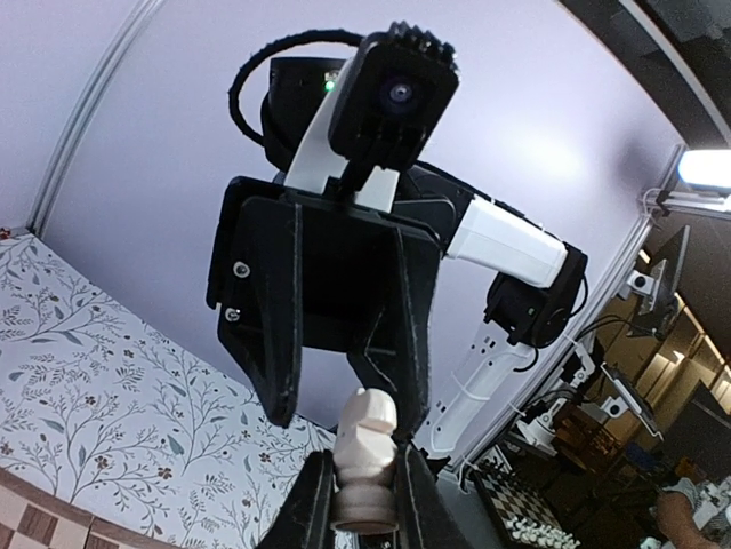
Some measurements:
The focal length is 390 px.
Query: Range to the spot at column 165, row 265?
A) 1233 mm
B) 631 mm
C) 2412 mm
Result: B)
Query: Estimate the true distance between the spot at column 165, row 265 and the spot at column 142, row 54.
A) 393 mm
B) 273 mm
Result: A)
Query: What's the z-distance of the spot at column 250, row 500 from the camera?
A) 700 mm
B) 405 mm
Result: B)
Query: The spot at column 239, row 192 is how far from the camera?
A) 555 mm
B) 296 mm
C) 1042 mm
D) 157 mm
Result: D)
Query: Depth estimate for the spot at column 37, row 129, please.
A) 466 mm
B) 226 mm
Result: A)
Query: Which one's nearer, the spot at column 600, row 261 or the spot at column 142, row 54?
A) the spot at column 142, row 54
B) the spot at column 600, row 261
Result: A)
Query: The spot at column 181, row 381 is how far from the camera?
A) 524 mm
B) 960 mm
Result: A)
